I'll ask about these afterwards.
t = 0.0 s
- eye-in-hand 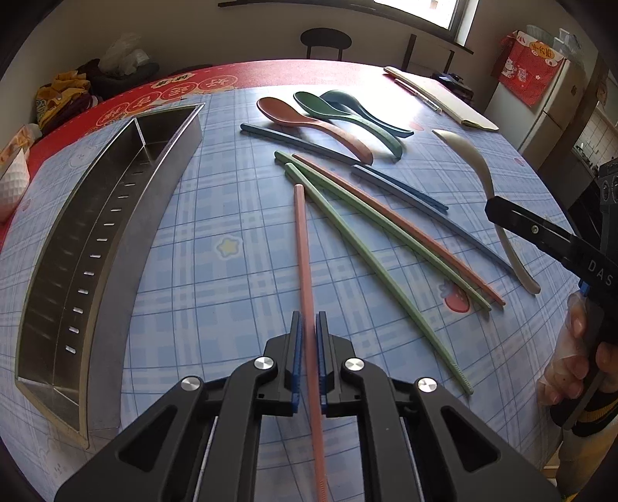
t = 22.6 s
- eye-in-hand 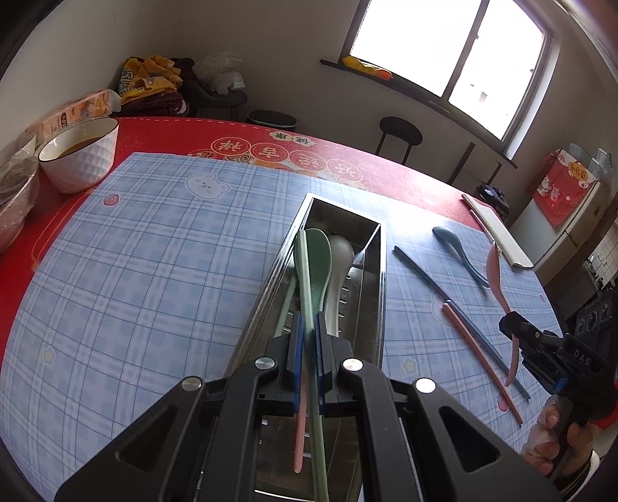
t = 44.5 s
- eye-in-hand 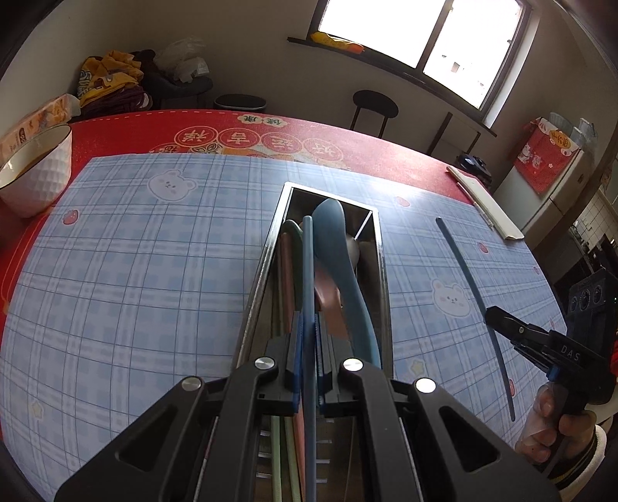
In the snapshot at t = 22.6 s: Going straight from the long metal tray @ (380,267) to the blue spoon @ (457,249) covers 22.5 cm.
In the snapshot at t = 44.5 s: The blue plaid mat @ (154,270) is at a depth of 17.0 cm.
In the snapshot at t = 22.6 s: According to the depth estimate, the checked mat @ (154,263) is 19.3 cm from the camera.
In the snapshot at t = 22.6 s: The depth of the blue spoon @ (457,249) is 34.0 cm.
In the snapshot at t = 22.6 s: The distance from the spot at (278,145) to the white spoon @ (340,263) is 30.8 cm.
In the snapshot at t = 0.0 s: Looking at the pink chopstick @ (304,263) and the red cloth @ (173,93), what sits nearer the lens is the pink chopstick.
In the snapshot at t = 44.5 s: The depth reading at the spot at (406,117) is 112.3 cm.
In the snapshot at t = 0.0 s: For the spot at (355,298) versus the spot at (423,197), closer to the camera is the spot at (355,298).
